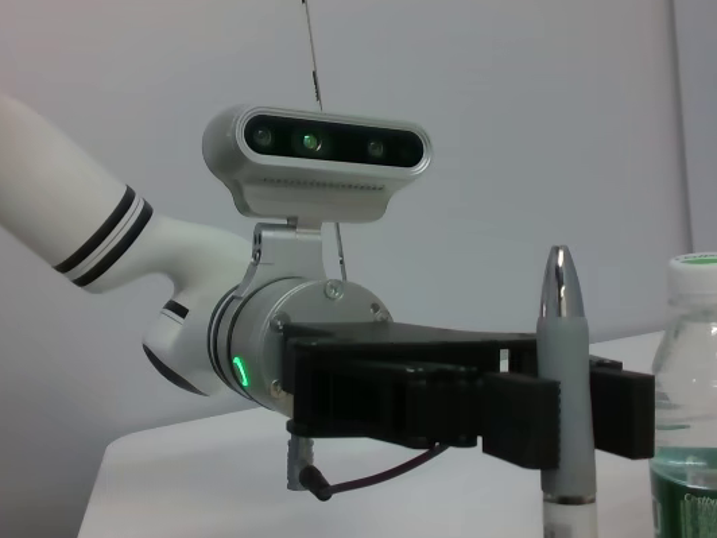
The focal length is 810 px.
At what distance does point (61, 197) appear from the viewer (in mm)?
424

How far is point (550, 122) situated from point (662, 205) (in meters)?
0.148

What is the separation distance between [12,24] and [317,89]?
26.4cm

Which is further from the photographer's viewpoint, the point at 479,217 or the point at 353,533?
the point at 479,217

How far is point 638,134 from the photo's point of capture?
0.813 metres

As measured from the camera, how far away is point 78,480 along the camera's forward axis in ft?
2.522

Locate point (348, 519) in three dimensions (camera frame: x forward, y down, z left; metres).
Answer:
(0.540, 0.165, 0.007)

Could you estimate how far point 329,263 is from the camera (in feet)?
2.619

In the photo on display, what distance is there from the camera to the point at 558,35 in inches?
30.92

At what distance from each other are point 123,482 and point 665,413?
445 millimetres

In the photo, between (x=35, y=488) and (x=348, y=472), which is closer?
(x=348, y=472)

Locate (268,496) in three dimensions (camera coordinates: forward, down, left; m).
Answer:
(0.591, 0.164, 0.064)

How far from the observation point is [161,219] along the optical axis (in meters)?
0.463

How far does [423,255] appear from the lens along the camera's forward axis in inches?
31.76

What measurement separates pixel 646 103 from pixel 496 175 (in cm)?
16.5

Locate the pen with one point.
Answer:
(568, 415)

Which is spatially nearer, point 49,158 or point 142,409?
point 49,158

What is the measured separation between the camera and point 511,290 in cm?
82.6
